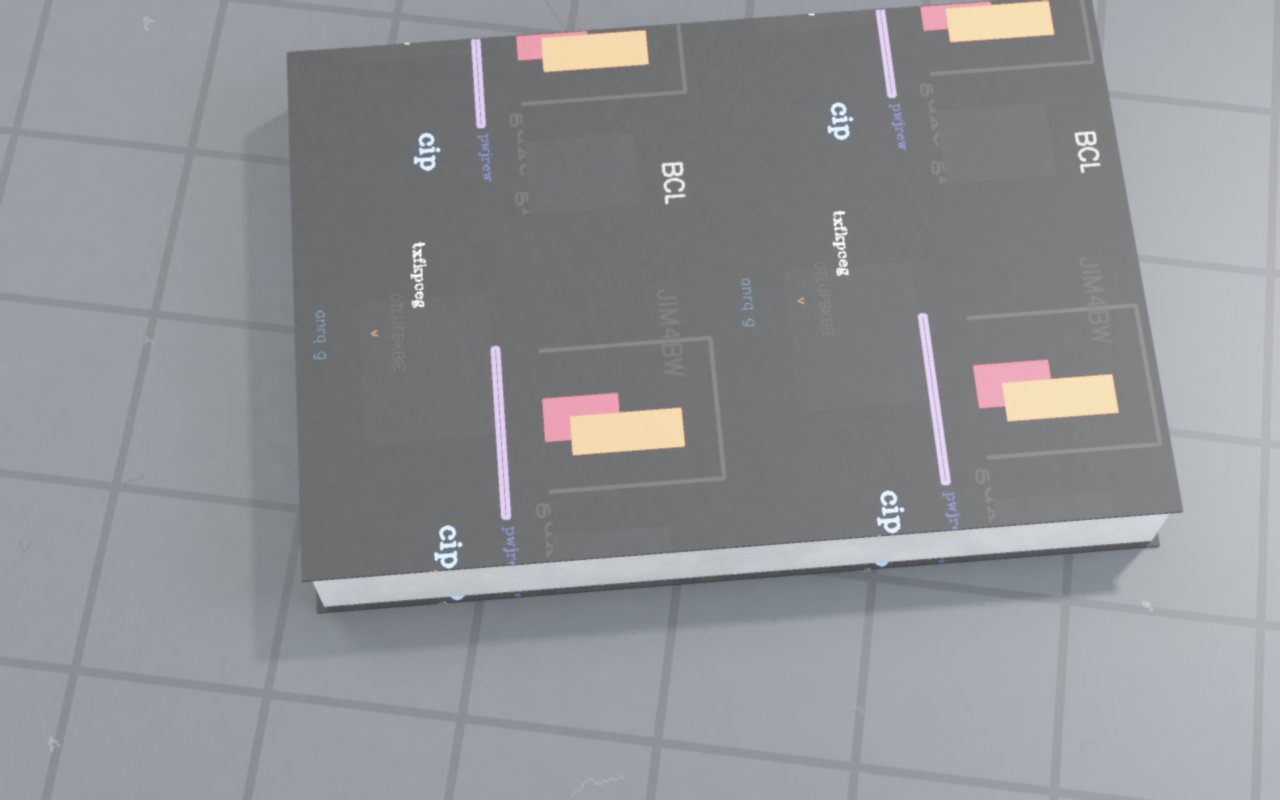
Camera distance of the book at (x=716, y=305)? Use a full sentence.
The book at (x=716, y=305) appears at a camera distance of 593 millimetres.
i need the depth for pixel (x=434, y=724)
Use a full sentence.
The distance between the lens and pixel (x=434, y=724) is 582 millimetres.
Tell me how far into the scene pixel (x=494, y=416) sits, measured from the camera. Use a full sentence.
Looking through the camera, pixel (x=494, y=416) is about 582 millimetres away.
